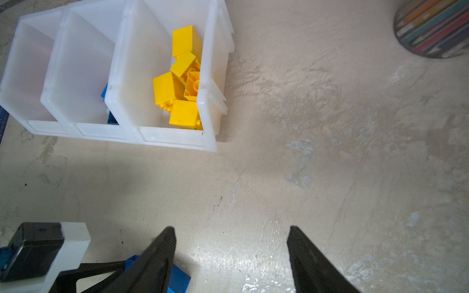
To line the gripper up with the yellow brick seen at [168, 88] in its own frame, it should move 8.4cm left and 5.0cm up.
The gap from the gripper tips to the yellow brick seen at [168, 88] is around 20.1cm.
